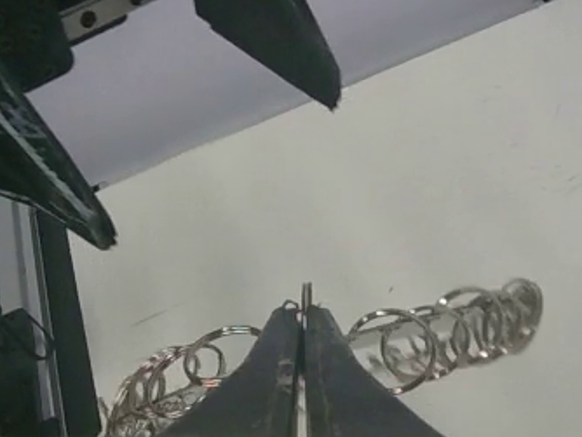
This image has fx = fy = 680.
point (x=51, y=110) camera range: 0.786 m.
camera range to point (x=244, y=40): 0.228 m.
lens-to-point (x=131, y=251) distance: 0.697 m.
closest between point (x=305, y=166) and point (x=263, y=77): Point (x=305, y=166).
